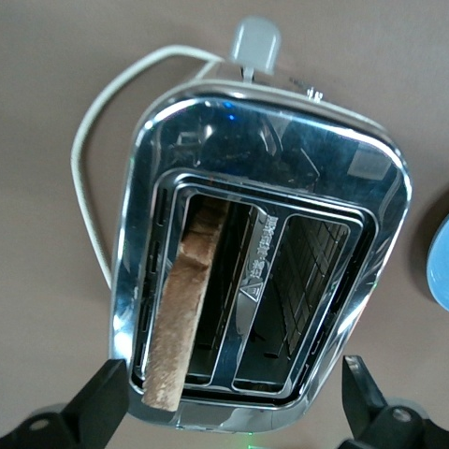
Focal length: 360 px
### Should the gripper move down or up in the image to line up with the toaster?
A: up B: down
A

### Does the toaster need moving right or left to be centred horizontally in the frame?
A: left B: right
A

